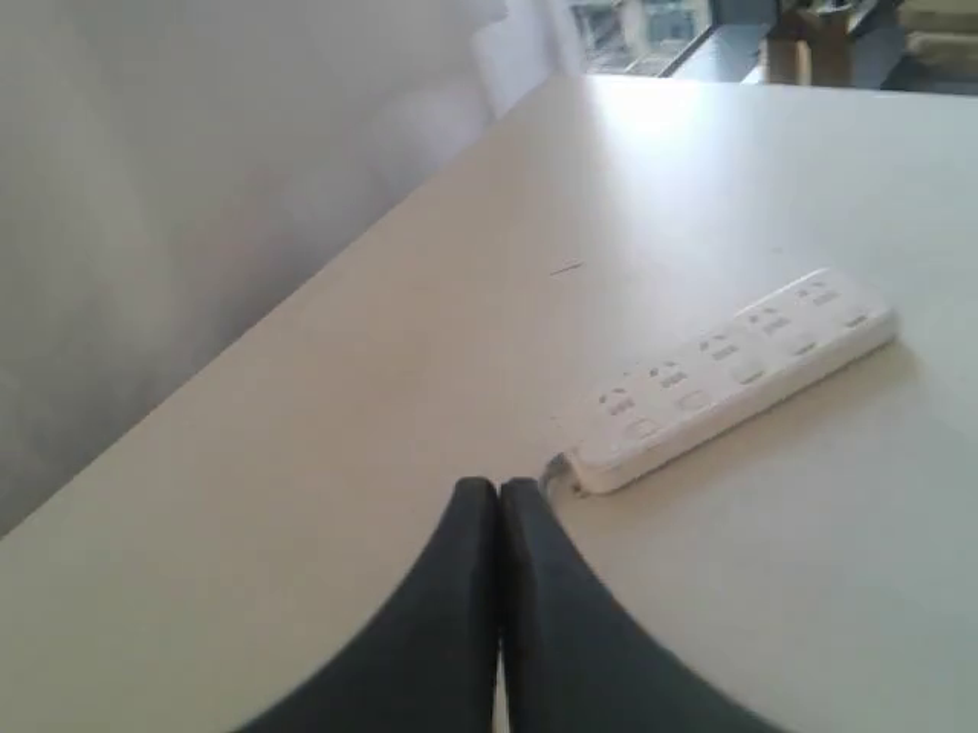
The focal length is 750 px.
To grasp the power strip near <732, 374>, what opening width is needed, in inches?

2.5 in

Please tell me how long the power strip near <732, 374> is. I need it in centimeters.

23.2 cm

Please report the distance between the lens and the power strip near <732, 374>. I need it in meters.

0.489 m

